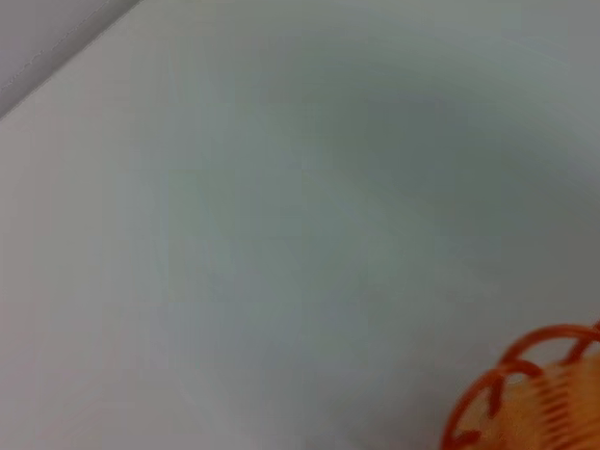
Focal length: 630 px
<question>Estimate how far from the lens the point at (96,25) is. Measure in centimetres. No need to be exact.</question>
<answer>31 centimetres</answer>
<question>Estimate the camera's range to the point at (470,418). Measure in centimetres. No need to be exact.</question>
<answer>21 centimetres</answer>
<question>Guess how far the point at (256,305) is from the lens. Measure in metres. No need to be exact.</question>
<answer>0.24 metres</answer>
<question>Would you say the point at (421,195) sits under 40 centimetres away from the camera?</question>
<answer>yep</answer>
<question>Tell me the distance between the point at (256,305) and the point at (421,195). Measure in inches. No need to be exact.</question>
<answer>3 inches</answer>
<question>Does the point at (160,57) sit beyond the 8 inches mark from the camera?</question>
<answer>yep</answer>
